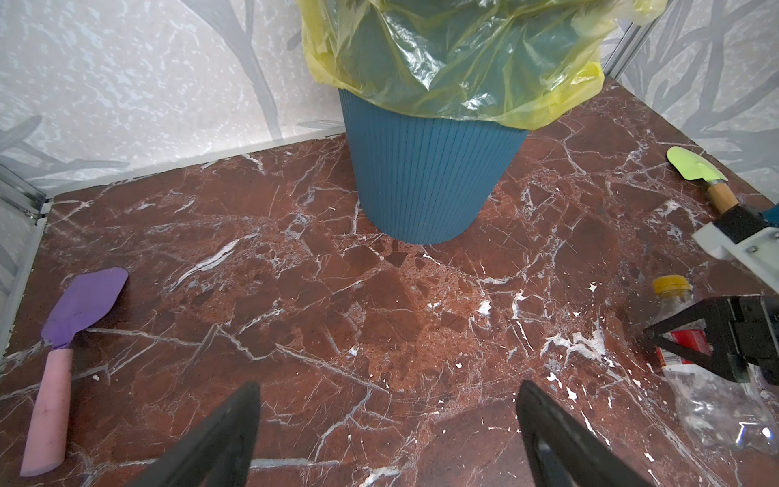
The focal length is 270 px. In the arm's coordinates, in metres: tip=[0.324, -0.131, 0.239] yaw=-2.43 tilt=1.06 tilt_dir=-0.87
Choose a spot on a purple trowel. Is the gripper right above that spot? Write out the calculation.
Purple trowel: at (87, 300)
Spot straight below the gripper: (380, 427)
Error right in the picture: about -0.348 m
Error up in the picture: about 0.122 m
Picture right, in the arm's axes = (cos(yaw), sin(yaw)) = (cos(-2.43), sin(-2.43)) = (-0.757, -0.653)
Picture up, in the arm's axes = (-sin(yaw), cos(yaw)) = (0.653, -0.757)
Move = error right * picture right + error up * picture up = -0.348 * (-0.757, -0.653) + 0.122 * (0.653, -0.757) = (0.343, 0.135) m
Target = tip + move = (0.324, -0.131) + (0.343, 0.135) = (0.667, 0.004) m
Length of the move = sqrt(0.343^2 + 0.135^2) = 0.369 m
Lined up (within 0.02 m)? 0.369 >= 0.02, so no
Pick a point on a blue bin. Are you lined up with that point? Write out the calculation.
Blue bin: at (431, 166)
Spot straight below the gripper: (380, 427)
Error right in the picture: about 0.045 m
Error up in the picture: about 0.191 m
Picture right, in the arm's axes = (cos(yaw), sin(yaw)) = (cos(-2.43), sin(-2.43)) = (-0.757, -0.653)
Picture up, in the arm's axes = (-sin(yaw), cos(yaw)) = (0.653, -0.757)
Move = error right * picture right + error up * picture up = 0.045 * (-0.757, -0.653) + 0.191 * (0.653, -0.757) = (0.091, -0.174) m
Target = tip + move = (0.324, -0.131) + (0.091, -0.174) = (0.415, -0.305) m
Length of the move = sqrt(0.091^2 + (-0.174)^2) = 0.196 m
Lined up (within 0.02 m)? 0.196 >= 0.02, so no
